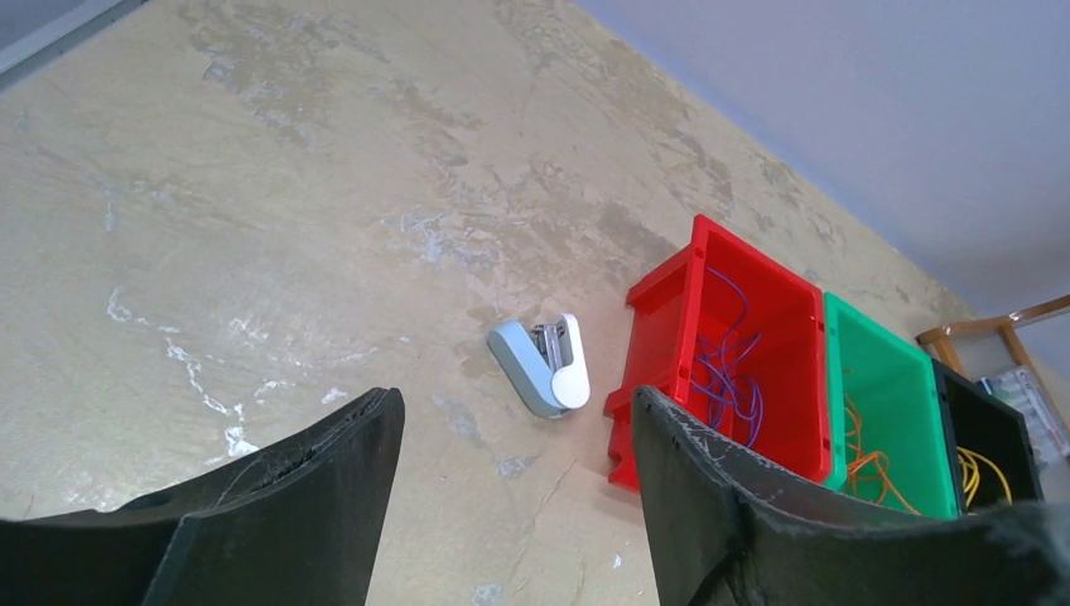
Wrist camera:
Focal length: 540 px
grip width for the small stapler (centimeters) = 4.9
camera proximity the black bin vs the small stapler = small stapler
